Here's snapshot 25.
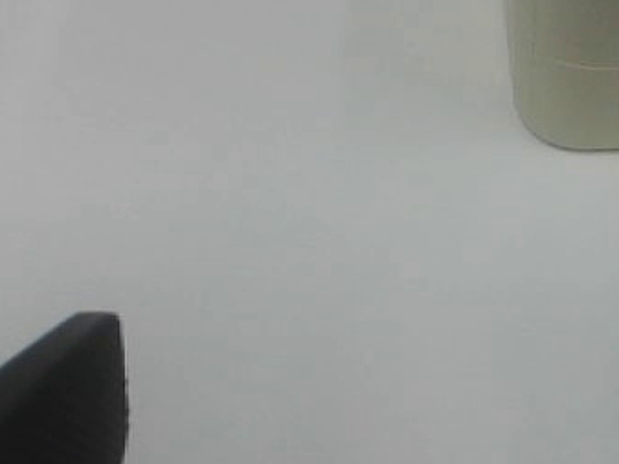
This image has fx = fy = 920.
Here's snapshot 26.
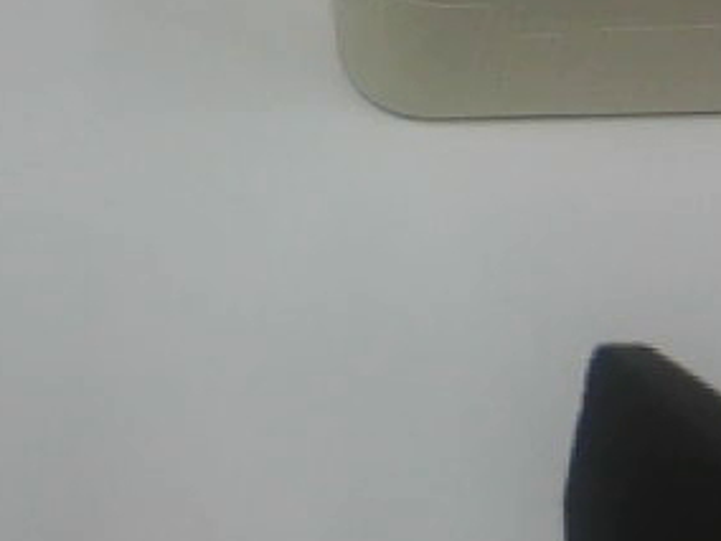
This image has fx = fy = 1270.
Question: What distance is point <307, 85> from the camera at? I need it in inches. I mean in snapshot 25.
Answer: 17.3

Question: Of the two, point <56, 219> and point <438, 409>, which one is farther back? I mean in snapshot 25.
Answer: point <56, 219>

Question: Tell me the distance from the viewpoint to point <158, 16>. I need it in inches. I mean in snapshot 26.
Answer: 17.1

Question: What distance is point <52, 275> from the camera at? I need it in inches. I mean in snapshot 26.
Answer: 14.7

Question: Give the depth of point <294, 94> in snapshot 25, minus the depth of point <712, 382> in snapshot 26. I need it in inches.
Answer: 2.4

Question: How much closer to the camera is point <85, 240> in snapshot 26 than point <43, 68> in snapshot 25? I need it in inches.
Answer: 3.0

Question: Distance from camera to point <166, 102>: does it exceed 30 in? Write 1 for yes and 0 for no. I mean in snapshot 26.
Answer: 0

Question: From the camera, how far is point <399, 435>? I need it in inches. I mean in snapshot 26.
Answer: 14.1

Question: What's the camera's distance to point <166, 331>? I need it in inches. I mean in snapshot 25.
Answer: 14.6

